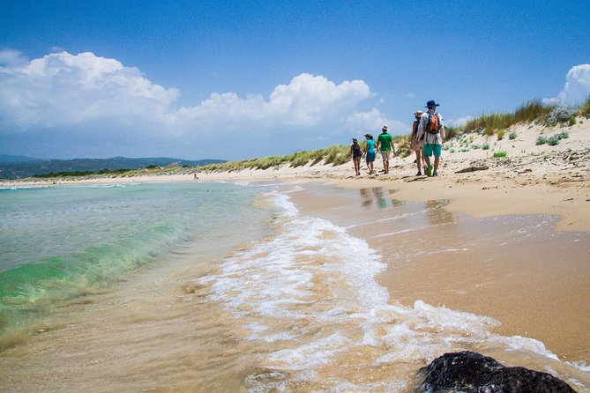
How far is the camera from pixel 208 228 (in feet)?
22.1

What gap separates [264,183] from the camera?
69.5ft

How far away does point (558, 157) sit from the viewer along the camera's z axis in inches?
345

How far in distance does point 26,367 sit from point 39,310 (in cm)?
113

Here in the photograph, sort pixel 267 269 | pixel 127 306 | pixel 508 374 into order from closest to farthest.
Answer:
pixel 508 374, pixel 127 306, pixel 267 269

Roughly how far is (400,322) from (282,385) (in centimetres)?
85

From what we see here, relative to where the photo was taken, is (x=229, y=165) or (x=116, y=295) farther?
(x=229, y=165)

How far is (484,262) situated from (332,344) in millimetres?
1716

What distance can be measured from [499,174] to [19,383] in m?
8.98

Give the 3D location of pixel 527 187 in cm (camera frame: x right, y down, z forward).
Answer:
(400, -16, 608)

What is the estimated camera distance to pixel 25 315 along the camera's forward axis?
9.57 feet

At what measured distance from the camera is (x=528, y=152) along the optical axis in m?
11.7

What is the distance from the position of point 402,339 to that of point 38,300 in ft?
10.6

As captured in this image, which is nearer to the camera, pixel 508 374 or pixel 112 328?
pixel 508 374

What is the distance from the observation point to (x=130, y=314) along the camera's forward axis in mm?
2818

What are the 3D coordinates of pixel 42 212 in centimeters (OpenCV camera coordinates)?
(-746, 48, 1045)

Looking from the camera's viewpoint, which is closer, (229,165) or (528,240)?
(528,240)

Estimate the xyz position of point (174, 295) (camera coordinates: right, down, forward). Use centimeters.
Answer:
(-108, 89, 317)

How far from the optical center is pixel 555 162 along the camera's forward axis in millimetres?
8148

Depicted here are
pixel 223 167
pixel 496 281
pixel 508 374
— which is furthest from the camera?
pixel 223 167

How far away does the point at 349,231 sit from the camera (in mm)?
5039

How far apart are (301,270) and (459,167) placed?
31.4 ft

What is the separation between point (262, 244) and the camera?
192 inches
